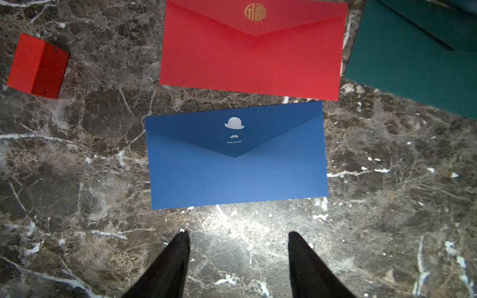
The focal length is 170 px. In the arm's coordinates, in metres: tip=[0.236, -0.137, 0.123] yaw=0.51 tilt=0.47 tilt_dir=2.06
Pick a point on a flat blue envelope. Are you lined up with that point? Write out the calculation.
Flat blue envelope: pixel (237, 175)
Spot straight below the gripper: (233, 188)
Error right in the image ≈ 0.005 m
Error up in the image ≈ 0.015 m
Image right, in the arm's axes = (cos(yaw), sin(yaw)) = (cos(0.51), sin(0.51)) = (0.873, 0.488)
Image up, in the arm's axes = (-sin(yaw), cos(yaw)) = (-0.488, 0.873)
Move = error right · image right + error up · image up = 0.005 · (0.873, 0.488) + 0.015 · (-0.488, 0.873) = (-0.003, 0.016) m
Goal = tip + move = (0.236, -0.137) + (-0.003, 0.016) = (0.233, -0.121) m
Distance to move = √((-0.003)² + 0.016²) = 0.016 m
Lined up (within 0.02 m)? 0.016 < 0.02, so yes
